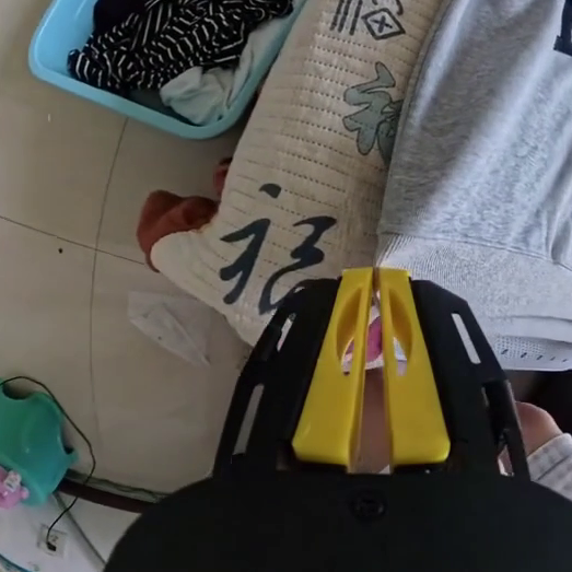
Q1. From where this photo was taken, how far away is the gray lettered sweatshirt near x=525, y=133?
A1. 7.6 in

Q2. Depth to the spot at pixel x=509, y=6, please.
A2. 6.3 in

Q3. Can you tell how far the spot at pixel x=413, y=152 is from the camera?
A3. 7.6 in

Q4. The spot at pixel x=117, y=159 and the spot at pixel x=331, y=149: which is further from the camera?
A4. the spot at pixel x=117, y=159

